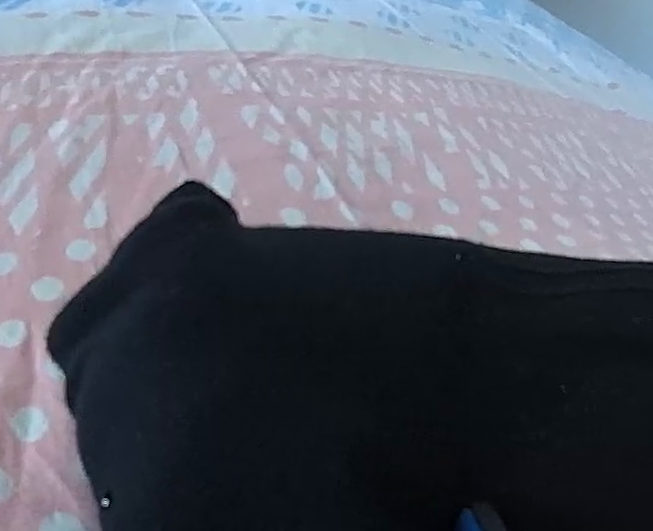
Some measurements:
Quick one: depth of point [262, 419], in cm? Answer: 9.0
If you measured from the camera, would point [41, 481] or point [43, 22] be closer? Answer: point [41, 481]
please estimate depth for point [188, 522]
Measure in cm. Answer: 8.0
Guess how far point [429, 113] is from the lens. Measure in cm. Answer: 32.1
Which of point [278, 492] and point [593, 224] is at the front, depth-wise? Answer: point [278, 492]
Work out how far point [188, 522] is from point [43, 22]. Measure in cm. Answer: 32.7
